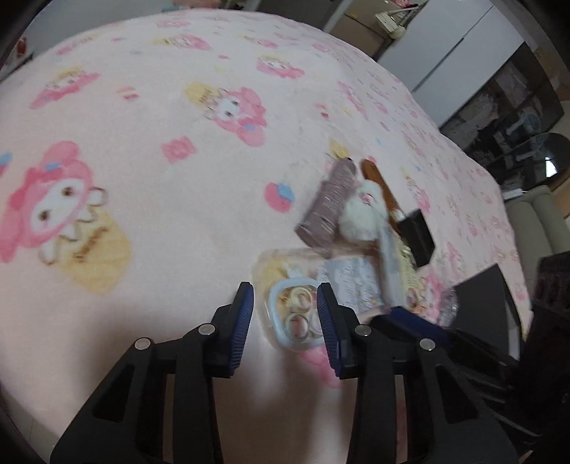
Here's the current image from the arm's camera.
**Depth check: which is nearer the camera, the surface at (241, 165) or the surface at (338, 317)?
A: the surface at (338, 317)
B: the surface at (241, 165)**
A

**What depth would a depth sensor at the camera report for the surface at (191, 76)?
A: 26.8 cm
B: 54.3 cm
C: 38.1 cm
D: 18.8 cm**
D

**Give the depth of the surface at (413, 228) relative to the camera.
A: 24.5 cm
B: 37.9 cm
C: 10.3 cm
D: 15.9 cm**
A

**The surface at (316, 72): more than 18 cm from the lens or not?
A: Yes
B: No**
A

